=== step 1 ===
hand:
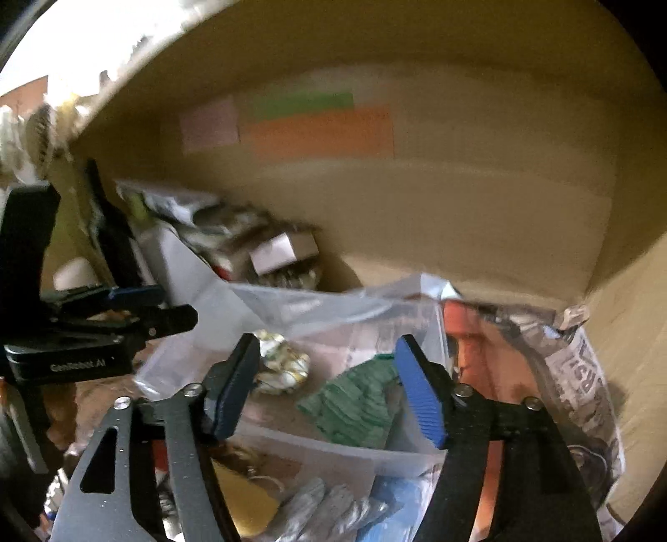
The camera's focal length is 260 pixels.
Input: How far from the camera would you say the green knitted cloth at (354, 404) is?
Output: 20.3 cm.
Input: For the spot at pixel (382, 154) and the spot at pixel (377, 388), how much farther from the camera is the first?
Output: 8.1 cm.
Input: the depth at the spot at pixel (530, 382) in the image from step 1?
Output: 21.0 cm.
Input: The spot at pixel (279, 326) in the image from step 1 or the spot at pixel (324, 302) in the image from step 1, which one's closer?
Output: The spot at pixel (324, 302) in the image from step 1.
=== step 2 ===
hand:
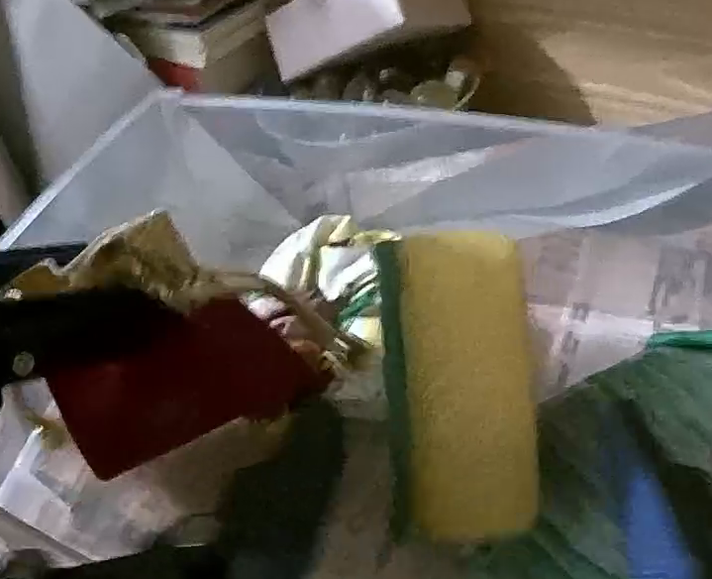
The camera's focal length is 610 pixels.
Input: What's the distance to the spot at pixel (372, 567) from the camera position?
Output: 16.2 cm.
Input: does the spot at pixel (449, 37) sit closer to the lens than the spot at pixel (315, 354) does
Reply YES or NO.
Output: NO.
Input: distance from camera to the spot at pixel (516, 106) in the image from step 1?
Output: 18.1 cm.
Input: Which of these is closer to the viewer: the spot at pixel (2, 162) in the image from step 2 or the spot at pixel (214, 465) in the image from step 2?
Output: The spot at pixel (214, 465) in the image from step 2.
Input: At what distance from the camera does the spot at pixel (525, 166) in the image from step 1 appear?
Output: 21.5 cm.
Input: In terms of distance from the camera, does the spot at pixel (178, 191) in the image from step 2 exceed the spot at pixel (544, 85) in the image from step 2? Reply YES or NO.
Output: NO.
